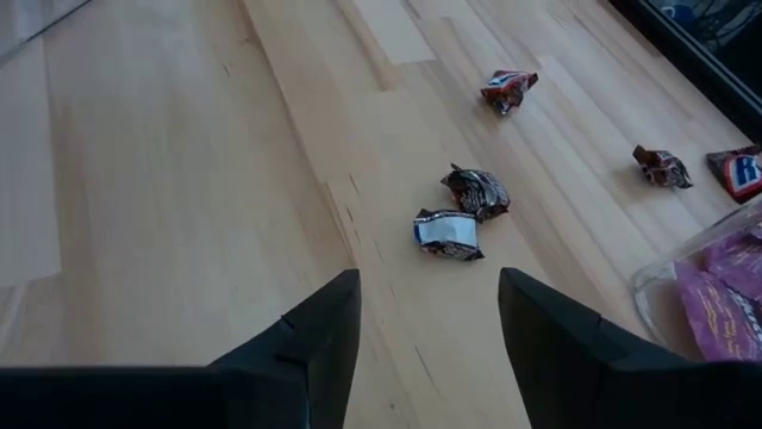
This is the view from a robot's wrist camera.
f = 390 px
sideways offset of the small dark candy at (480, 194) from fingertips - Right: 4.7cm.
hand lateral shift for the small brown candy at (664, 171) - Right: 18.9cm.
